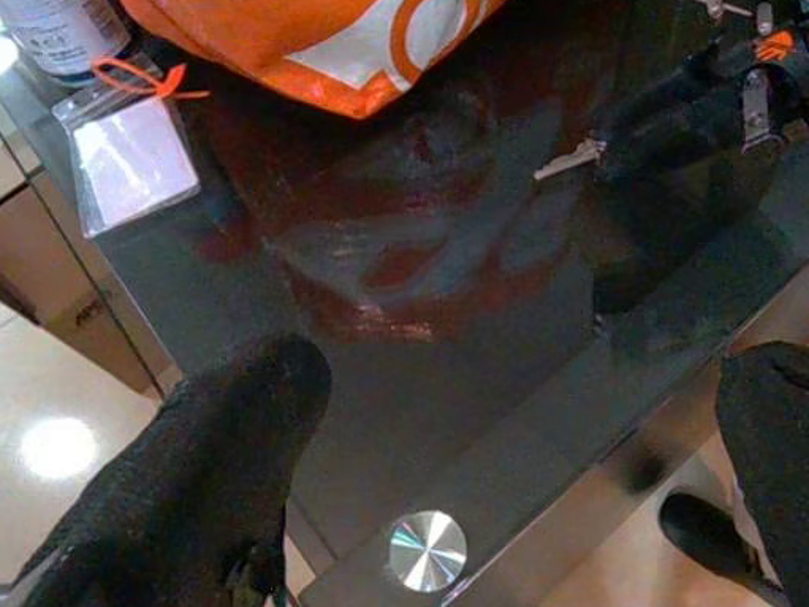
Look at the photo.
Q1. Tell me the distance between the camera and the round metal stud at (426,550). I need it in centimetres. Round it.
A1. ~22 centimetres

Q2. What is the depth value of the card sleeve at (130,168)? I need it in centimetres. Round it.
A2. ~31 centimetres

Q3. The round metal stud at (426,550) width? I need it in centimetres. Round it.
A3. ~3 centimetres

